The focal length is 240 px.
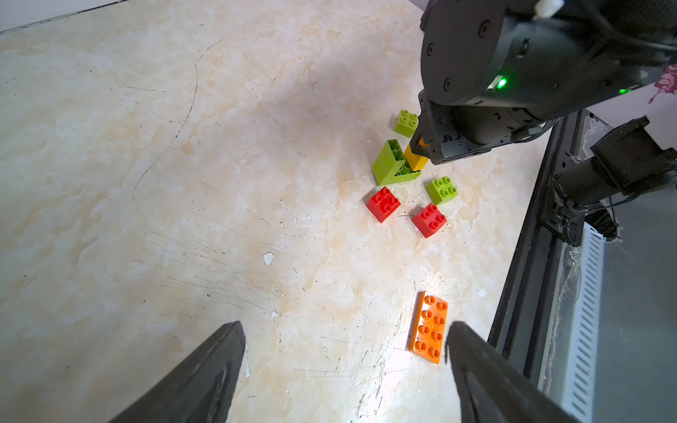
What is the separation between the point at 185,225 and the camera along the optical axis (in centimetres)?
25.9

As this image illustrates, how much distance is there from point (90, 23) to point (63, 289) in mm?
361

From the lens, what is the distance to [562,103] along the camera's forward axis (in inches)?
5.72

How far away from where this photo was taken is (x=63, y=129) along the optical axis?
0.271 m

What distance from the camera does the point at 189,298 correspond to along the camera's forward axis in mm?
233

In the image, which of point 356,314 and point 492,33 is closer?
point 492,33

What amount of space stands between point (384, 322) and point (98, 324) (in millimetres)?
271

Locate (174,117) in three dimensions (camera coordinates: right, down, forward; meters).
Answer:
(-0.220, -0.105, 0.310)

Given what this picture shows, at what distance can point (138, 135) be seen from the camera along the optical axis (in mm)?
289

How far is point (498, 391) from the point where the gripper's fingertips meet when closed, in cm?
5.3

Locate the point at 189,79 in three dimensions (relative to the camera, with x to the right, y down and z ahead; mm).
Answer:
(-219, -166, 342)

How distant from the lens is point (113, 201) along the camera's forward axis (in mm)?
252

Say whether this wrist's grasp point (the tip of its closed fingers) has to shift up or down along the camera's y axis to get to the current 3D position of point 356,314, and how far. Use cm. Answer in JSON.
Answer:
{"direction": "down", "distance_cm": 6.6}

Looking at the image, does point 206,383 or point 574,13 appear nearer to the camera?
point 206,383

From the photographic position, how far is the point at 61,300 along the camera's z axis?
21.0 cm

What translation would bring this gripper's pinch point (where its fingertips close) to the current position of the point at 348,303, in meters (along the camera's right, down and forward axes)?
(0.008, 0.055, 0.170)

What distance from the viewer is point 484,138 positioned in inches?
8.11

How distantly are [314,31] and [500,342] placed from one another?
1.829 feet

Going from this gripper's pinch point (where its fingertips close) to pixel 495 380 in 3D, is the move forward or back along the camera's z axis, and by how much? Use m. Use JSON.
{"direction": "back", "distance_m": 0.027}

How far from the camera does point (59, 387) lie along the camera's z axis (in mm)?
188

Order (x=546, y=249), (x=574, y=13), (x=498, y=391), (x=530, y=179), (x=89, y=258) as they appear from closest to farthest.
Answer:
(x=498, y=391), (x=574, y=13), (x=89, y=258), (x=546, y=249), (x=530, y=179)

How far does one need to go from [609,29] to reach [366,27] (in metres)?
0.490

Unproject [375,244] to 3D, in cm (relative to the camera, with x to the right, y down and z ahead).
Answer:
(4.4, 5.0, 30.3)

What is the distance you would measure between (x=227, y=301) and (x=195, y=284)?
3.6 centimetres

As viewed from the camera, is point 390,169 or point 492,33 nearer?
point 492,33

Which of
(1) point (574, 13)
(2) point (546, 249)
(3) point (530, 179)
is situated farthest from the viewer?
(3) point (530, 179)

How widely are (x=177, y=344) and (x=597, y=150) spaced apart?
589 mm
